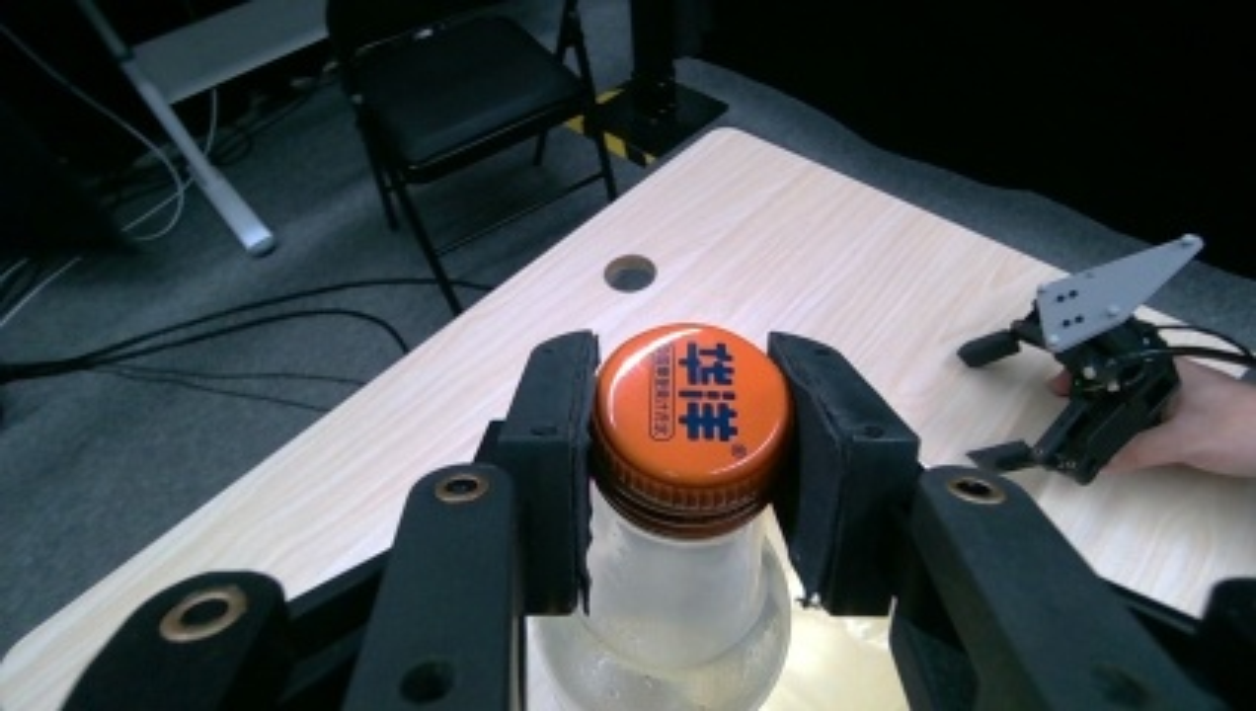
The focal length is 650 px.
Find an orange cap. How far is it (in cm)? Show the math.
Pixel: (691, 407)
Edge pixels: (691, 324), (691, 537)
Size in the image = 537 − 324 = 213 px
True size ≈ 3.1 cm
Distance from the camera = focal length × true size ÷ size in the image = 650 × 3.1 ÷ 213 = 9.5 cm
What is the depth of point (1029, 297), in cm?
55.5
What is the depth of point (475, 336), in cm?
58.0
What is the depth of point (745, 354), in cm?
9.5
